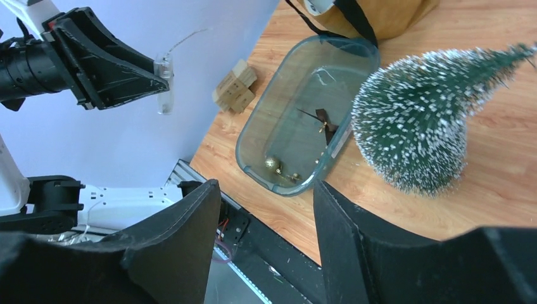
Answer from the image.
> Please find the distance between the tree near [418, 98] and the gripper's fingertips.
My estimate: 12.0 centimetres.
